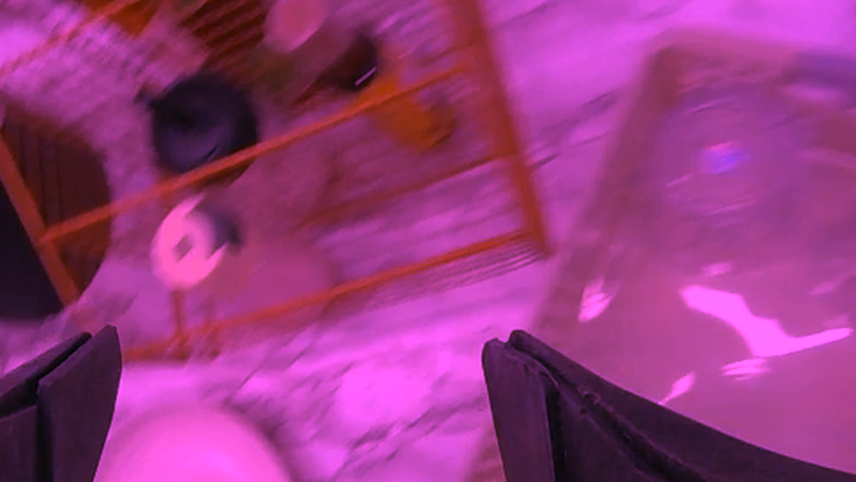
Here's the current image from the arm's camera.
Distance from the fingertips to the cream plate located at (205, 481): 39.0 centimeters.
